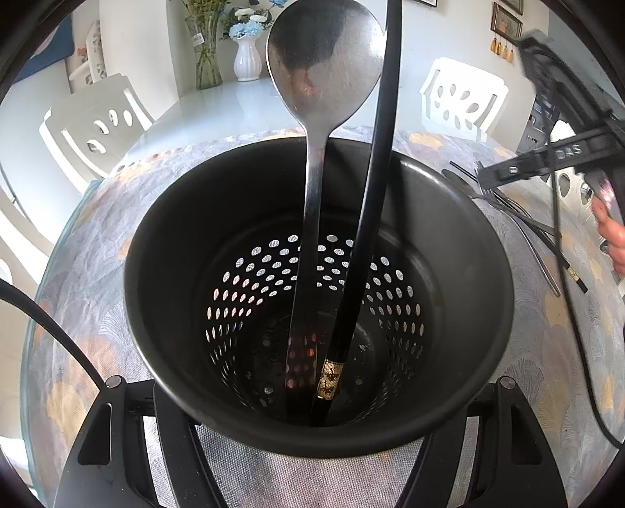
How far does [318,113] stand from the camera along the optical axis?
6.6 cm

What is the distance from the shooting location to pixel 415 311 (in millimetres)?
70

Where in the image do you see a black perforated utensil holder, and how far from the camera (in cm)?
(195,234), 5.9 cm

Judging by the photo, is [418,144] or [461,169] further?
[418,144]

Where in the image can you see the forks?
(488, 193)

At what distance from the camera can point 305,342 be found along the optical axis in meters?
0.066

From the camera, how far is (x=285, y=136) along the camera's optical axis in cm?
25.6

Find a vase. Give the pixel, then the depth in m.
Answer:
(247, 58), 0.537 m

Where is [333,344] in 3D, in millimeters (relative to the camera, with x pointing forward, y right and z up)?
(71, 7, -26)

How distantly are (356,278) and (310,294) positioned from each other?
1.4 cm

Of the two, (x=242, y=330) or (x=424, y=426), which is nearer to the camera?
(x=424, y=426)

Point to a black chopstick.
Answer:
(374, 176)

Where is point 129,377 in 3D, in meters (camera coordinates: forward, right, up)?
(0.094, -0.100, -0.064)

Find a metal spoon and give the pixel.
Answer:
[324,66]

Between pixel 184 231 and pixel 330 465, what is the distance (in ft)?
0.357

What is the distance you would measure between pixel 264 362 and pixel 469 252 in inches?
3.84

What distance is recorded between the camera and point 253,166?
6.2 cm

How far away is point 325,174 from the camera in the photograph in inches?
2.78

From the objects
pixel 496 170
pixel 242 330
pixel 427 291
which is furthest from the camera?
pixel 496 170

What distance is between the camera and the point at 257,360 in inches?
4.23

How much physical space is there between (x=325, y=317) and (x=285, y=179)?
6.9 cm

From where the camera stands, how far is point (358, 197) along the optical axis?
0.072 meters
